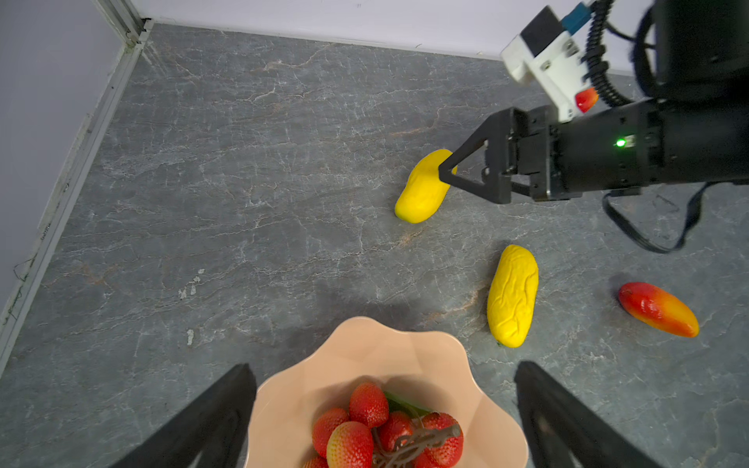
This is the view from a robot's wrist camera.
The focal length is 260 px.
> Align with the peach scalloped plastic bowl at x=417, y=364: left or right?
Options: right | left
right
> Is the small red-orange-yellow mango-like fruit at x=654, y=306 left or right of the gripper, and by how much?
Options: 34.2 centimeters to the left | 34.2 centimeters to the right
34.2 centimeters to the right
> From the wrist camera, does the yellow fruit at x=513, y=289 show up left or right of the gripper?
Options: right | left
right
> I want to know how far the yellow fruit at x=513, y=289 is from the camera.
Options: 31.0 centimeters | 18.9 centimeters | 7.0 centimeters | 11.5 centimeters
31.0 centimeters
